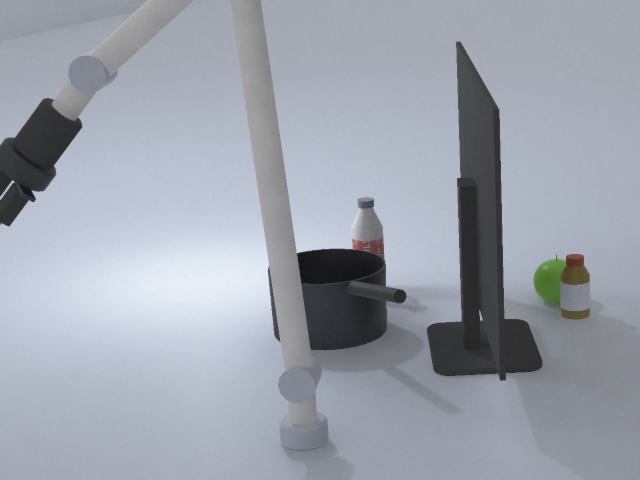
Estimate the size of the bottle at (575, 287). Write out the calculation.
Actual size ≈ 11.0 cm
Edges: (575, 254), (575, 318)
Apparent size = 318 - 254 = 64 px
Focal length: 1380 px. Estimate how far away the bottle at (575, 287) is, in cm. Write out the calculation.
Depth = focal length * actual size / apparent size = 1380 * 11.0 / 64 = 237.2 cm
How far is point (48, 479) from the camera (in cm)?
186.7
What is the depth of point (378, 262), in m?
2.371
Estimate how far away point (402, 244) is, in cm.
282.7
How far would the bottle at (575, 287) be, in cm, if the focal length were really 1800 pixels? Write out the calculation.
Depth = focal length * actual size / apparent size = 1800 * 11.0 / 64 = 309.4 cm
